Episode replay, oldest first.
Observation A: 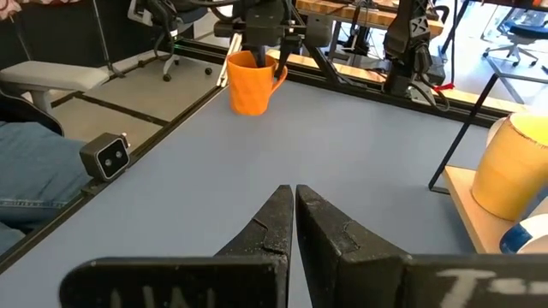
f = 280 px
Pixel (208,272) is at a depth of 0.035 metres.
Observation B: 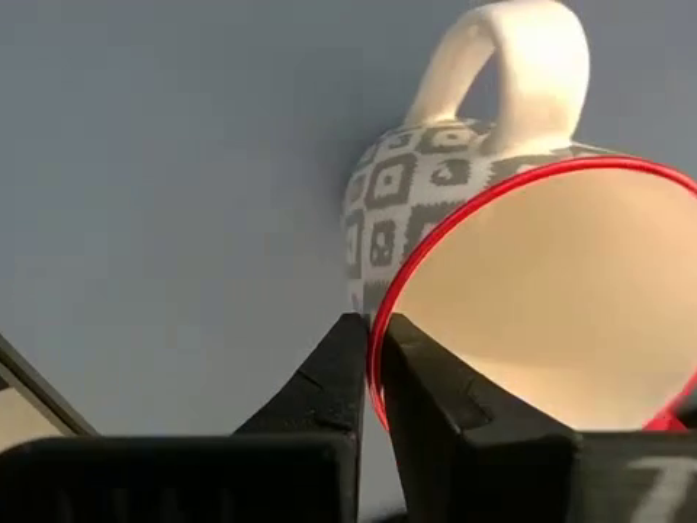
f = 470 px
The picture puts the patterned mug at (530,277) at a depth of 0.123 metres.
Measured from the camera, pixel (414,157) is 0.115 metres away.
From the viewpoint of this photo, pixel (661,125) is 0.182 metres away.
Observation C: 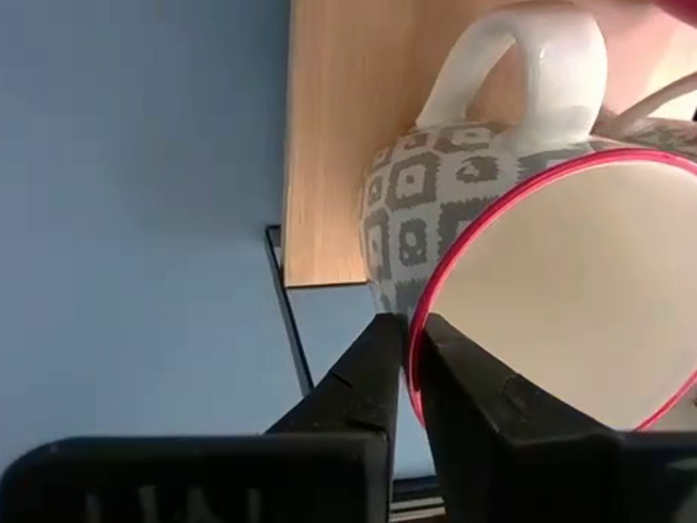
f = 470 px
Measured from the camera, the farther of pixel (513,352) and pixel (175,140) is pixel (175,140).
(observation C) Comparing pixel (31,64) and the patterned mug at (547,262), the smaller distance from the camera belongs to the patterned mug at (547,262).
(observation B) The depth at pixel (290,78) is 0.173 metres.
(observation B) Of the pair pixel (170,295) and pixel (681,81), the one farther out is pixel (170,295).
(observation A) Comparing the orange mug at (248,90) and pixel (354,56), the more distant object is pixel (354,56).
